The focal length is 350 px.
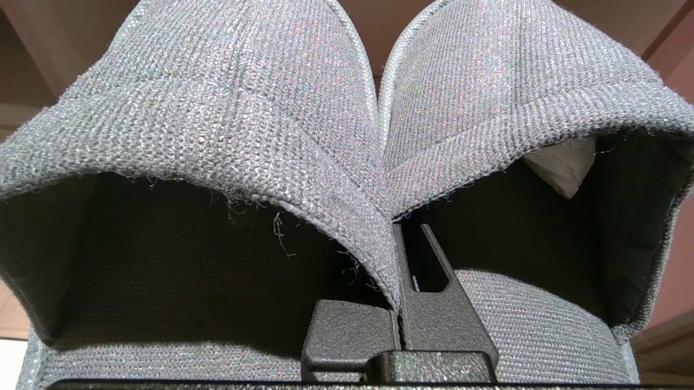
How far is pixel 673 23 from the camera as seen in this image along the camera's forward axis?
25.05 inches
